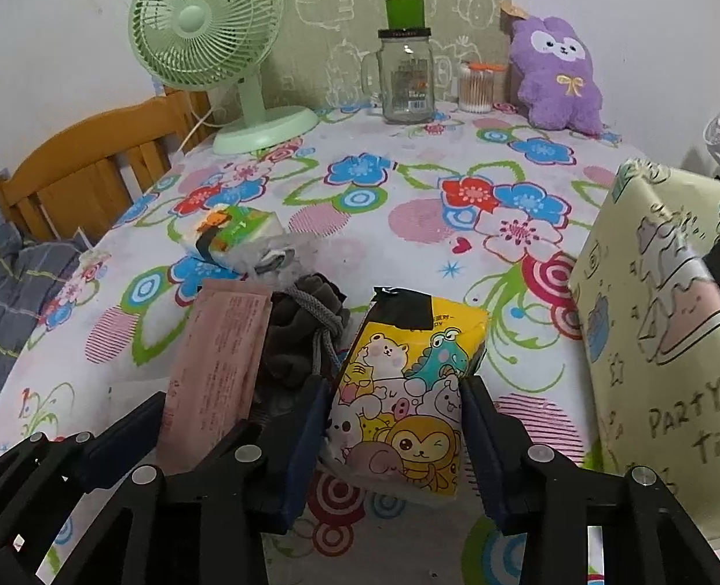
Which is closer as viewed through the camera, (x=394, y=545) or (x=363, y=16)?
(x=394, y=545)

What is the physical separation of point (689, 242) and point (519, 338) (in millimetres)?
114

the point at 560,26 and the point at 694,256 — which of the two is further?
the point at 560,26

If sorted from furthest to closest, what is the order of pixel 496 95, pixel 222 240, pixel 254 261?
pixel 496 95, pixel 222 240, pixel 254 261

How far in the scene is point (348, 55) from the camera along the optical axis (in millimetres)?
515

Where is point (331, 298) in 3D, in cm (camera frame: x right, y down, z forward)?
(-1.5, 0.3, 18.4)

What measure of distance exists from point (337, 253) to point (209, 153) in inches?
14.91

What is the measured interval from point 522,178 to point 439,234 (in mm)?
133

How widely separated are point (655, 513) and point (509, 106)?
62.1 centimetres

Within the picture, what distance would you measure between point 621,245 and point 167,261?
33.1 centimetres

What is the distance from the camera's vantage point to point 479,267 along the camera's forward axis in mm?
228

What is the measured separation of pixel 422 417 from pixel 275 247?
0.118 meters

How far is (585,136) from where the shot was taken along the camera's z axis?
0.397m

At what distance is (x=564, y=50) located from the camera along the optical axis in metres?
0.371

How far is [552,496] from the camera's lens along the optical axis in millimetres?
56

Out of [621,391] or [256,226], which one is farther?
[256,226]

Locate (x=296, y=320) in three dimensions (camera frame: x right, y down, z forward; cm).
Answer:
(-3.2, 1.3, 17.4)

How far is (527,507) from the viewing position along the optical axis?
2.34 inches

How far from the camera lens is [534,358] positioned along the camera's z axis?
0.564ft

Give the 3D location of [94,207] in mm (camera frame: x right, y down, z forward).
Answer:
(-705, -222, 727)

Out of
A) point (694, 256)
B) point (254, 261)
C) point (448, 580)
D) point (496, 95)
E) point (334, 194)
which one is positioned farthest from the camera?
point (496, 95)

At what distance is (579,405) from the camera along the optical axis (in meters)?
0.147

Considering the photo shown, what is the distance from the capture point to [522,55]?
0.404 m
